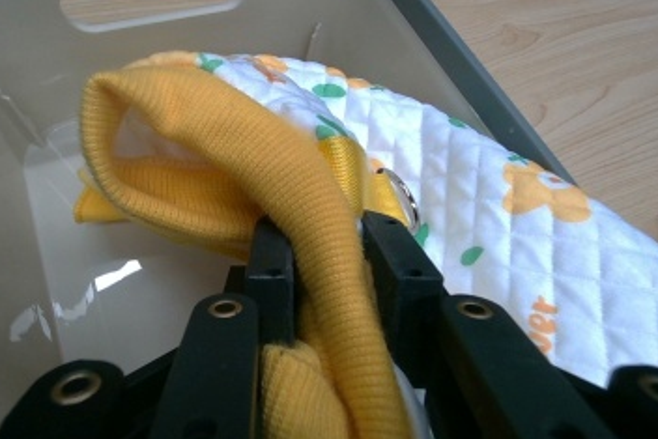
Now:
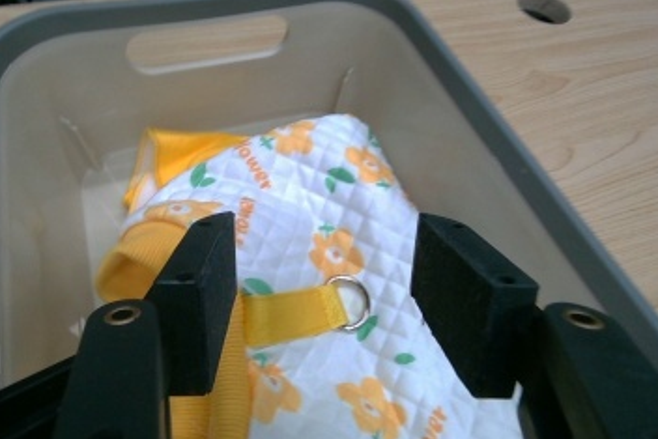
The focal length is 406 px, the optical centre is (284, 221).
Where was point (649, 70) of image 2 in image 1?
[616, 22]
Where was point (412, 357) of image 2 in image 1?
hidden
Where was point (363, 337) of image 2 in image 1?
hidden
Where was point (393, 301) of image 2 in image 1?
hidden
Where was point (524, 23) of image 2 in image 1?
out of view
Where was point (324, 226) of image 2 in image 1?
hidden
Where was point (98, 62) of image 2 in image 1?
[27, 18]
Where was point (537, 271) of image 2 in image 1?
hidden
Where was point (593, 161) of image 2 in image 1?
[565, 118]
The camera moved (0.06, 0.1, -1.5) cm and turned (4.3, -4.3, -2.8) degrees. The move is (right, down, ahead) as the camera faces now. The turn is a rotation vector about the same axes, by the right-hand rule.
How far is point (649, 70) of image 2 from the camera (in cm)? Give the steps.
In image 1: (616, 22)
Lens distortion: small
Without the rotation = (616, 22) rotated by (-4.3, 4.3, 2.8) degrees = (667, 64)
Parallax in x = 667 - 649 = 18 px
Pixels from centre = 667 - 284 = 383 px
Depth = (focal length · move right - pixels from centre · move ahead) / parallax = (406 · 0.06 - 383 · (-1.5)) / 18 = (24.36 - (-574.5)) / 18 = 598.86 / 18 = 33.3 cm
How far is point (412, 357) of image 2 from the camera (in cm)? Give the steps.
In image 1: hidden, so can't triangulate
Estimated depth ≈ 17.0 cm
